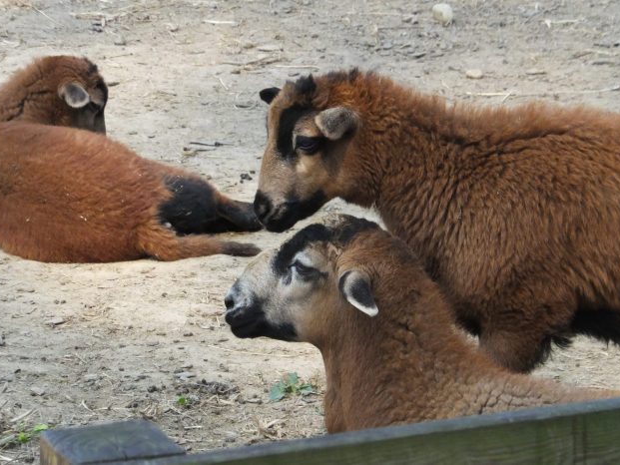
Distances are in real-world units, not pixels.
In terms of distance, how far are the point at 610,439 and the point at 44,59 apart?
16887 mm

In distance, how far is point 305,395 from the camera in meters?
15.0

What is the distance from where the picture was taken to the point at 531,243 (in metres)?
13.5

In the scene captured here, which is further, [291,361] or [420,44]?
[420,44]

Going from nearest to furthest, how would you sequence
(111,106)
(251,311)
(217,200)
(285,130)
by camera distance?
1. (251,311)
2. (285,130)
3. (217,200)
4. (111,106)

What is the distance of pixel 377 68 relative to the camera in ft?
92.5

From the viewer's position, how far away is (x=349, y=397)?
11.6 metres

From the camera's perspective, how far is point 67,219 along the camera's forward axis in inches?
745

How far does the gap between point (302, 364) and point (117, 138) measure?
9.27 m

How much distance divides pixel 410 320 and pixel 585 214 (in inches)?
102

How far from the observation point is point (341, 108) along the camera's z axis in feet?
47.3

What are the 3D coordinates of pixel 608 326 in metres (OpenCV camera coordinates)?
(1.83, 0.58, 13.93)

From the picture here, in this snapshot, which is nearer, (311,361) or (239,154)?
(311,361)

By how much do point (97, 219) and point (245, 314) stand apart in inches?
257

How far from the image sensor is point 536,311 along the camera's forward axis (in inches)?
531

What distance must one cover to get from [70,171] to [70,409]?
5.45 m

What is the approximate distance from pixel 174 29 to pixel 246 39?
113 centimetres

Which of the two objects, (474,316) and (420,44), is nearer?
(474,316)

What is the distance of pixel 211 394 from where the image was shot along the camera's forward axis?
1480cm

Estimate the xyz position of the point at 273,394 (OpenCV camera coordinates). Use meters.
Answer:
(-0.24, 1.06, 14.88)

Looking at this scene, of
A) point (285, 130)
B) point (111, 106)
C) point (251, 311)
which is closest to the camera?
point (251, 311)

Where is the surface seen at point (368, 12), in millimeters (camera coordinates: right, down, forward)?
(820, -3064, 31558)

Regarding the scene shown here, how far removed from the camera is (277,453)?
5665 millimetres
